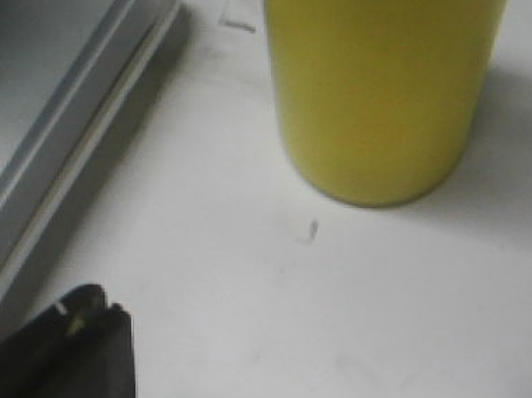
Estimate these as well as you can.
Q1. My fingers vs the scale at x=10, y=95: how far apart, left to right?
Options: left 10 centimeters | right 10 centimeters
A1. left 10 centimeters

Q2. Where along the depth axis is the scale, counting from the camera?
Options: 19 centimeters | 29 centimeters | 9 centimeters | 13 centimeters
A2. 19 centimeters

